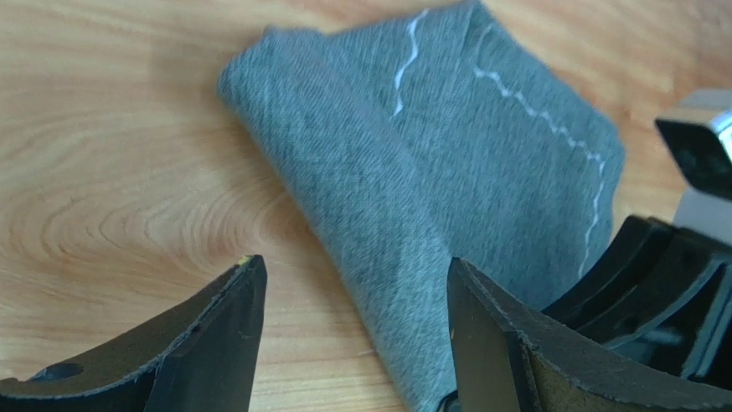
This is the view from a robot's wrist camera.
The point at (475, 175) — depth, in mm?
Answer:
273 millimeters
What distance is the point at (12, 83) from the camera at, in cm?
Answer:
15.6 centimeters
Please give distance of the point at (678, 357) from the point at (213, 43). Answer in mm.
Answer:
204 millimeters
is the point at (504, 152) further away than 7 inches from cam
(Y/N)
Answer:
Y
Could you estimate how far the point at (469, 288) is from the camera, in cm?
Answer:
12.2 centimeters
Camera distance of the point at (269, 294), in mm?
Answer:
206 millimeters
